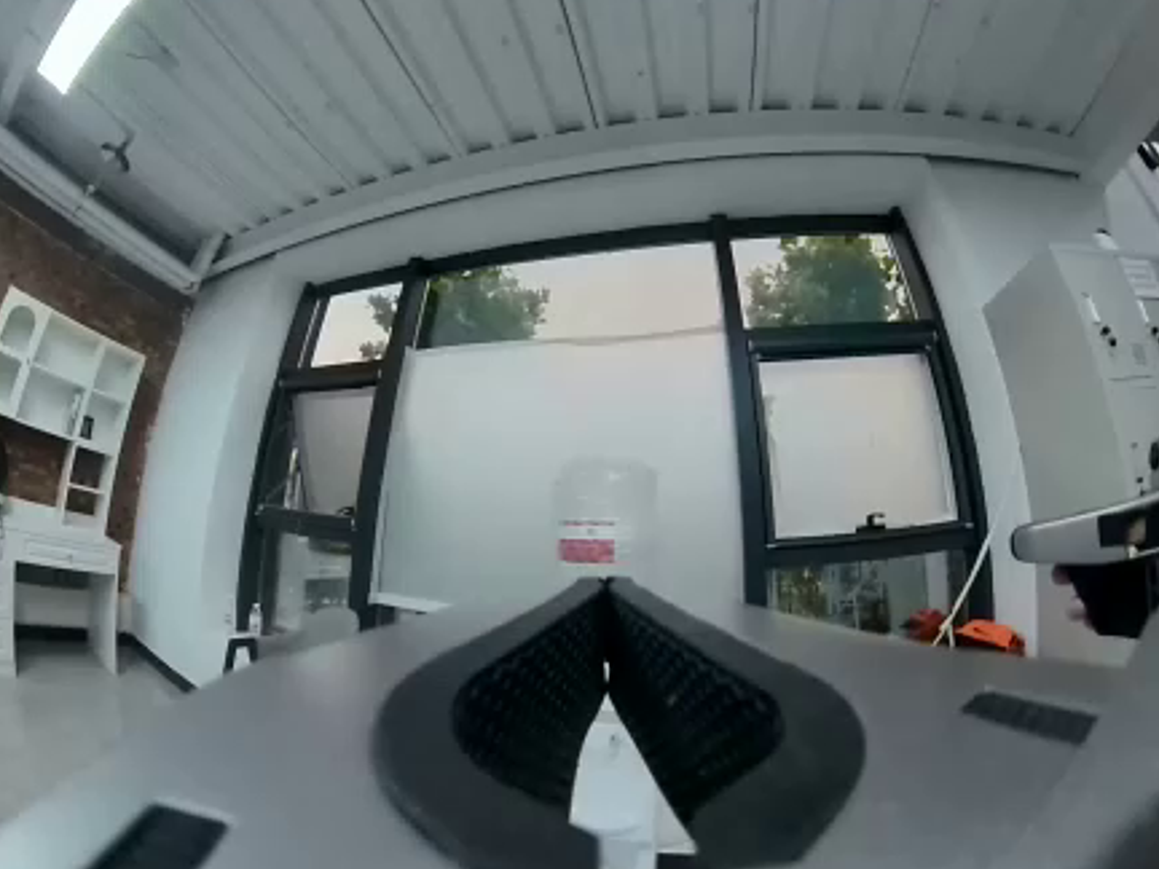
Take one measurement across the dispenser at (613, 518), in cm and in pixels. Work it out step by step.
Physical span ≈ 23.5 cm
Edge pixels: (556, 518), (653, 518)
Span in the image = 653 - 556 = 97 px
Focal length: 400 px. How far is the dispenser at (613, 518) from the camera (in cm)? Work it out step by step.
Distance from the camera = focal length × physical span / span in the image = 400 × 23.5 / 97 = 96.9 cm
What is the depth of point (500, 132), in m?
1.717
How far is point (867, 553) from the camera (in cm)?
122.4
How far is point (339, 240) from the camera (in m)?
2.034
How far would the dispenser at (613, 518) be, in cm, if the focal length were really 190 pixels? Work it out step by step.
Distance from the camera = focal length × physical span / span in the image = 190 × 23.5 / 97 = 46.0 cm
